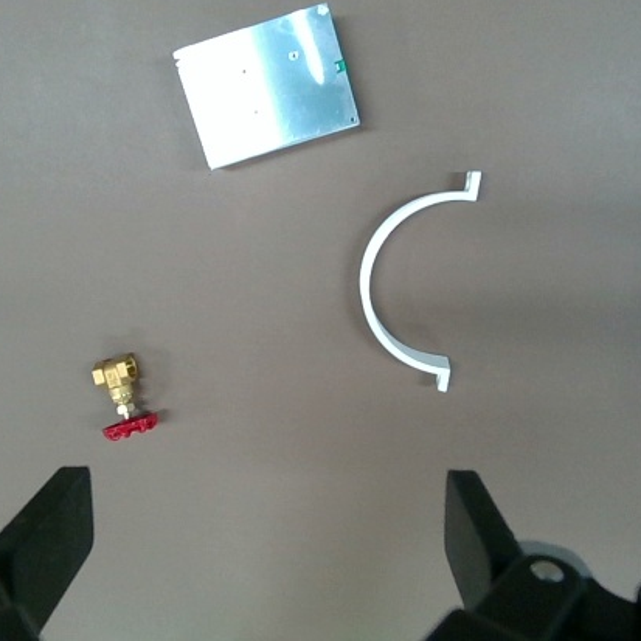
the curved white strip at (430, 362) from gripper fingertips (cm)	40.3
fingertip advance needed to reach the silver plate at (267, 89) (cm)	34.1
left or right from the fingertips to the silver plate at (267, 89)	left
Own-frame vertical fingertip shift toward the silver plate at (267, 89)	up
